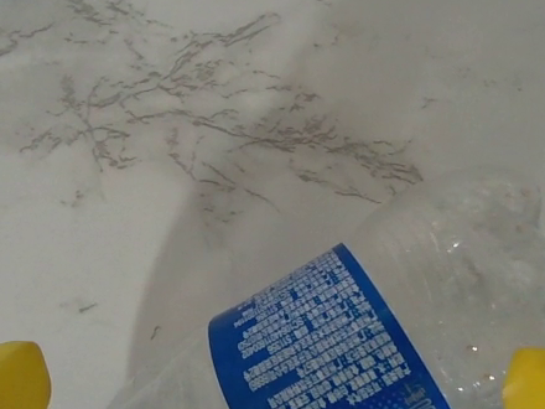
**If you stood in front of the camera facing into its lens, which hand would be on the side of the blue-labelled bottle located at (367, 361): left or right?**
left

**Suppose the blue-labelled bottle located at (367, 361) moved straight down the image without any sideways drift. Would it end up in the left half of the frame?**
no

